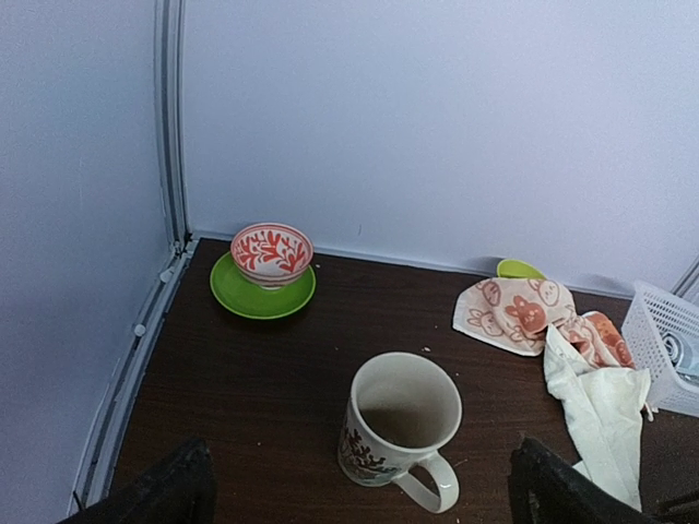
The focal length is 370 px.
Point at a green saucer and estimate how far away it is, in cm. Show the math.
Location: (238, 295)
Edge pixels: (210, 280), (310, 298)
Size in pixels = √((310 − 210)² + (298 − 280)²) = 102 px
Physical size ≈ 14.5 cm
Distance from the camera = focal length × physical size ÷ size in pixels = 370 × 14.5 ÷ 102 = 52.6 cm
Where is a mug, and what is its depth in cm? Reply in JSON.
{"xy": [404, 406], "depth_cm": 33.3}
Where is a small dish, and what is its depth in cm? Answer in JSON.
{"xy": [273, 253], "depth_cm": 54.1}
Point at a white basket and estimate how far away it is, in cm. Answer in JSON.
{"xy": [659, 302], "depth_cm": 57.8}
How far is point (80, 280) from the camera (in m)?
0.319
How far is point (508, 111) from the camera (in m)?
0.477
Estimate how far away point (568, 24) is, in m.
0.381
